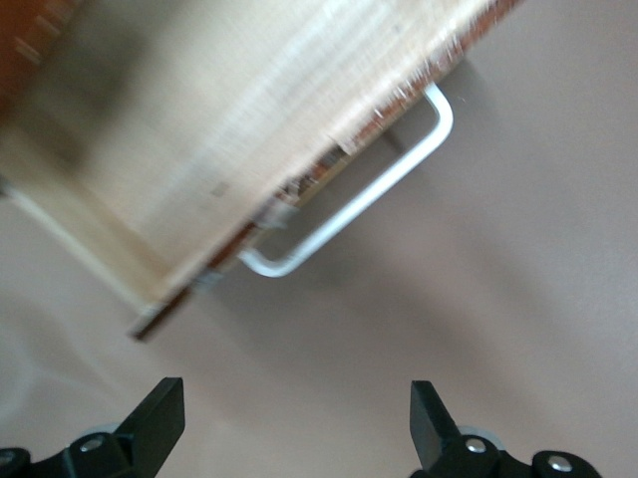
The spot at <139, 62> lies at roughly 25 centimetres from the camera.
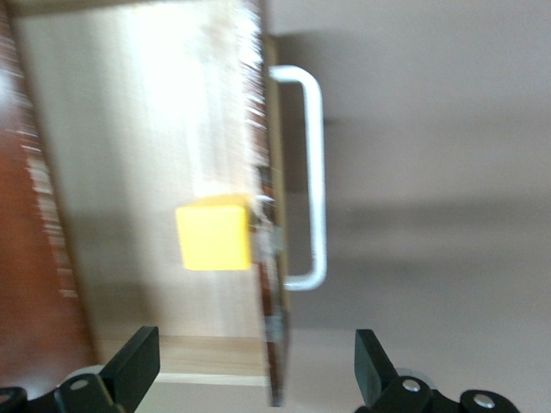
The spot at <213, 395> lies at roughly 50 centimetres from the camera.
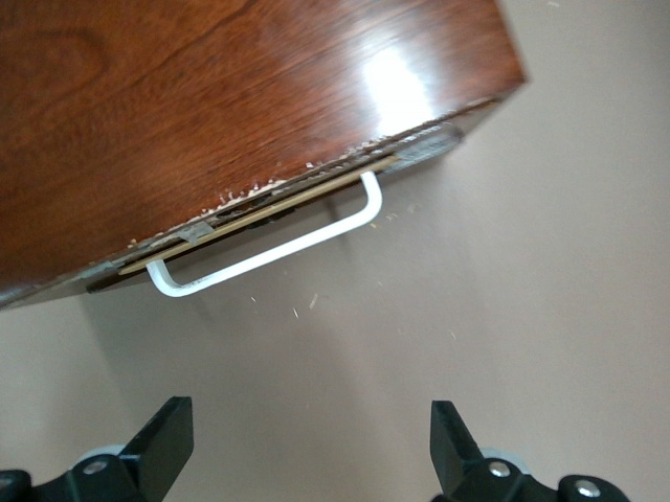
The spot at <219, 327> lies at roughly 44 centimetres from the camera.
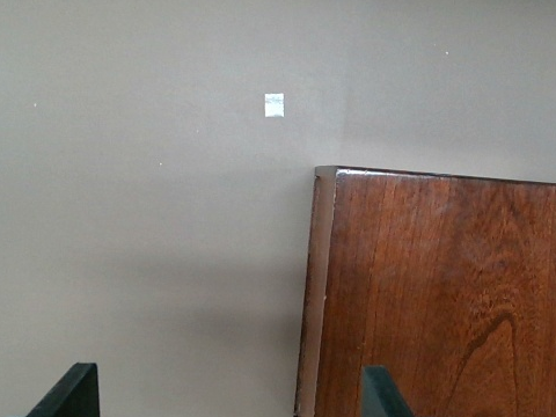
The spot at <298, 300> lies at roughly 60 centimetres from the camera.
